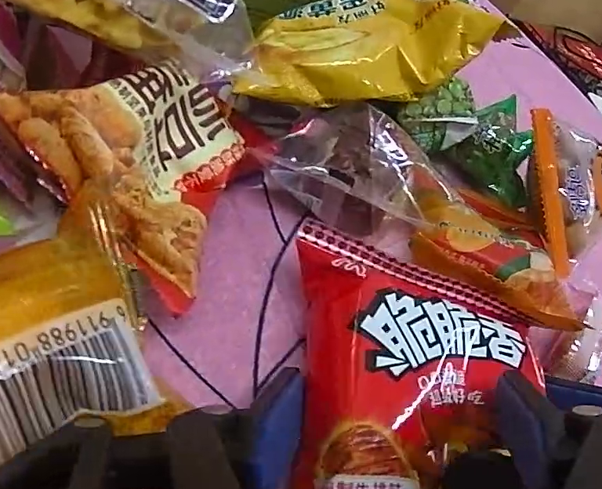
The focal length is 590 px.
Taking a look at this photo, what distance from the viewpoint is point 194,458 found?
0.280 ft

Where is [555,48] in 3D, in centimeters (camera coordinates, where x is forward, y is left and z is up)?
(72.9, -34.8, 27.8)

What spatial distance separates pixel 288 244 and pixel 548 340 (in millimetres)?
102

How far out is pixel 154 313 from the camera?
16.9cm

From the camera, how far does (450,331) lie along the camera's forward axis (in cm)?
15.4

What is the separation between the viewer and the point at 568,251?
22.5 centimetres

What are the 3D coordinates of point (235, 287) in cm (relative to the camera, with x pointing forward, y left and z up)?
(18.6, 2.1, -1.4)

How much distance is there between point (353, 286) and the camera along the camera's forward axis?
0.160m

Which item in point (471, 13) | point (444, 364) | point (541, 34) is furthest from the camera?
point (541, 34)

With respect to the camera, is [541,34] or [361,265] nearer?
[361,265]

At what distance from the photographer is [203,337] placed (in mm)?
170

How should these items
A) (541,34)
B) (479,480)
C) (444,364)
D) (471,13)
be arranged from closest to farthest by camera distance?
(479,480), (444,364), (471,13), (541,34)

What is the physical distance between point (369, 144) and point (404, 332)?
7.4 centimetres

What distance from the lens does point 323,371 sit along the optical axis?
0.148 m

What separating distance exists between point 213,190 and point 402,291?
6.8cm

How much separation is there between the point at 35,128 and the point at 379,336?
0.353 feet

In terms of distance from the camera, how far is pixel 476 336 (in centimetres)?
15.4

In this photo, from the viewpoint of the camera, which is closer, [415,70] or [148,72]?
[148,72]

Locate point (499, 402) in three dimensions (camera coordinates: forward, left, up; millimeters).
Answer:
(126, -45, -37)

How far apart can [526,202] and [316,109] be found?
4.41 inches

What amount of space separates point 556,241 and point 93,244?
17.6 centimetres

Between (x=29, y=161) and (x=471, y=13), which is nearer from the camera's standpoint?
(x=29, y=161)

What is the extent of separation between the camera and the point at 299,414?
0.135 meters
